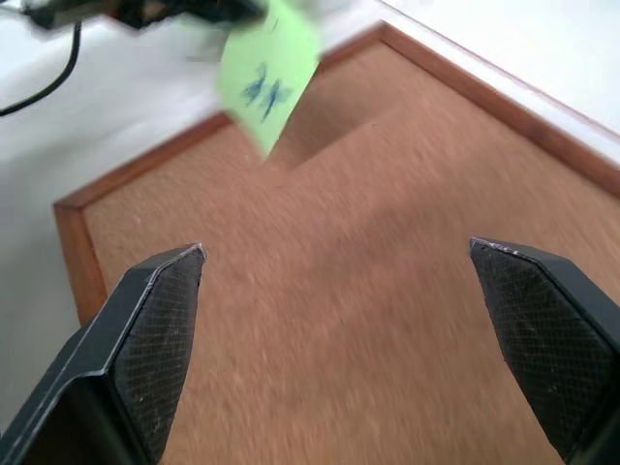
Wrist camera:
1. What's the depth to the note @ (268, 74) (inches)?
8.1in
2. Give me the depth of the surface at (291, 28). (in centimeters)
19.4cm
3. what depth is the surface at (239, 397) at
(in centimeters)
17.9cm
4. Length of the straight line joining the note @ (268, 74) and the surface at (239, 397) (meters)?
0.168m
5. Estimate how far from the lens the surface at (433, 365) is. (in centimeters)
16.9cm
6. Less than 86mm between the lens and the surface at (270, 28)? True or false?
False
